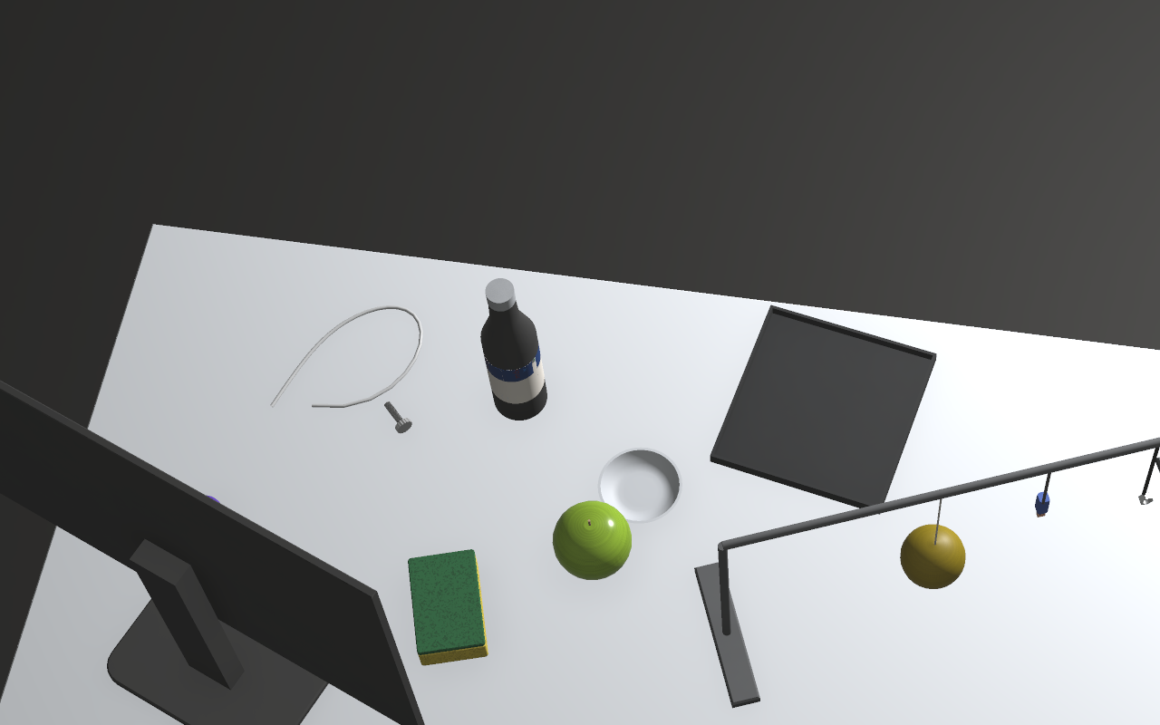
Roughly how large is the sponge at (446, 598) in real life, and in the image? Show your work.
Real size ≈ 11.6 cm
Edge pixels: (441, 553), (453, 660)
Size in pixels = √((453 - 441)² + (660 - 553)²) = 108 px
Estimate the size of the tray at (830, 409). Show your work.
Real size ≈ 19.5 cm
Edge pixels: (739, 381), (908, 434)
Size in pixels = √((908 - 739)² + (434 - 381)²) = 177 px
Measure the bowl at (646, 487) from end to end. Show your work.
Real size ≈ 8.6 cm
Edge pixels: (610, 459), (671, 507)
Size in pixels = √((671 - 610)² + (507 - 459)²) = 78 px
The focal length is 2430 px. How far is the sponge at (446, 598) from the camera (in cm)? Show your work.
Distance from the camera = focal length × real size / size in pixels = 2430 × 11.6 / 108 = 261.0 cm
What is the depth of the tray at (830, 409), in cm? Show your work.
Distance from the camera = focal length × real size / size in pixels = 2430 × 19.5 / 177 = 267.7 cm
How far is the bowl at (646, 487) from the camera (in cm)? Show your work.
Distance from the camera = focal length × real size / size in pixels = 2430 × 8.6 / 78 = 267.9 cm
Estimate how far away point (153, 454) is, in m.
2.702
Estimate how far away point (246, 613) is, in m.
2.361
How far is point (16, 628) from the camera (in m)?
3.610
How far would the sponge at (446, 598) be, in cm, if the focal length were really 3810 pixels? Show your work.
Distance from the camera = focal length × real size / size in pixels = 3810 × 11.6 / 108 = 409.2 cm
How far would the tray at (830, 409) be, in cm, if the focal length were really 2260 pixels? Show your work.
Distance from the camera = focal length × real size / size in pixels = 2260 × 19.5 / 177 = 249.0 cm
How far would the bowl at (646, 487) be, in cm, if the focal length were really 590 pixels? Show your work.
Distance from the camera = focal length × real size / size in pixels = 590 × 8.6 / 78 = 65.1 cm
